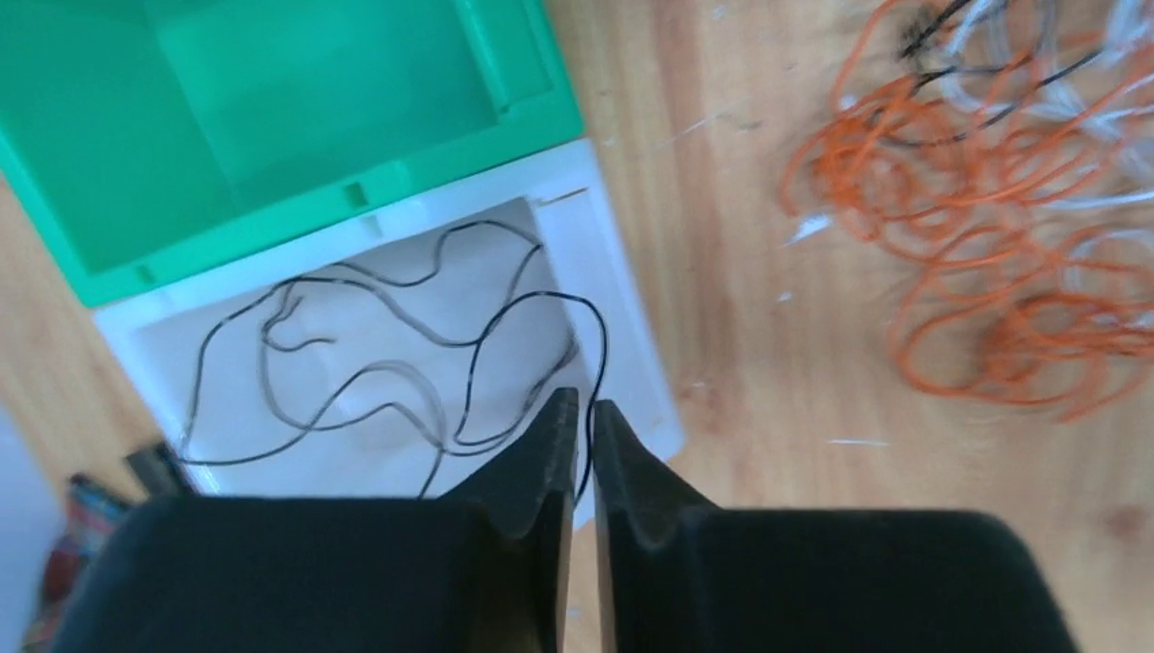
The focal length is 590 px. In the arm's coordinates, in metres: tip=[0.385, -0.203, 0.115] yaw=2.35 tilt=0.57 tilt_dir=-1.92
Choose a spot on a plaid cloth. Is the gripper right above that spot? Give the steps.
Plaid cloth: at (94, 506)
Going straight down, the gripper lands at: (638, 320)
Gap right in the picture ≈ -0.336 m
Gap up in the picture ≈ -0.161 m
Picture right, in the arm's axes = (cos(yaw), sin(yaw)) = (cos(2.35), sin(2.35)) = (-0.703, 0.711)
Picture up, in the arm's axes = (-sin(yaw), cos(yaw)) = (-0.711, -0.703)
Move = gap right × picture right + gap up × picture up = -0.336 × (-0.703, 0.711) + (-0.161) × (-0.711, -0.703) = (0.351, -0.126) m
Target = tip + move = (0.385, -0.203) + (0.351, -0.126) = (0.736, -0.329) m
Distance to move = √(0.351² + (-0.126)²) = 0.373 m
Lined up (within 0.02 m)? 0.373 ≥ 0.02, so no
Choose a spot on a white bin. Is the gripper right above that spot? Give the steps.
White bin: at (366, 459)
Going straight down, the gripper lands at: (638, 320)
Gap right in the picture ≈ -0.127 m
Gap up in the picture ≈ -0.084 m
Picture right, in the arm's axes = (cos(yaw), sin(yaw)) = (cos(2.35), sin(2.35)) = (-0.703, 0.711)
Picture up, in the arm's axes = (-sin(yaw), cos(yaw)) = (-0.711, -0.703)
Move = gap right × picture right + gap up × picture up = -0.127 × (-0.703, 0.711) + (-0.084) × (-0.711, -0.703) = (0.149, -0.031) m
Target = tip + move = (0.385, -0.203) + (0.149, -0.031) = (0.534, -0.234) m
Distance to move = √(0.149² + (-0.031)²) = 0.152 m
Lined up (within 0.02 m)? 0.152 ≥ 0.02, so no
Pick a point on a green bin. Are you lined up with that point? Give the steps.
Green bin: at (218, 123)
Going straight down, the gripper lands at: (638, 320)
Gap right in the picture ≈ -0.191 m
Gap up in the picture ≈ 0.064 m
Picture right, in the arm's axes = (cos(yaw), sin(yaw)) = (cos(2.35), sin(2.35)) = (-0.703, 0.711)
Picture up, in the arm's axes = (-sin(yaw), cos(yaw)) = (-0.711, -0.703)
Move = gap right × picture right + gap up × picture up = -0.191 × (-0.703, 0.711) + 0.064 × (-0.711, -0.703) = (0.089, -0.181) m
Target = tip + move = (0.385, -0.203) + (0.089, -0.181) = (0.474, -0.384) m
Distance to move = √(0.089² + (-0.181)²) = 0.202 m
Lined up (within 0.02 m)? 0.202 ≥ 0.02, so no
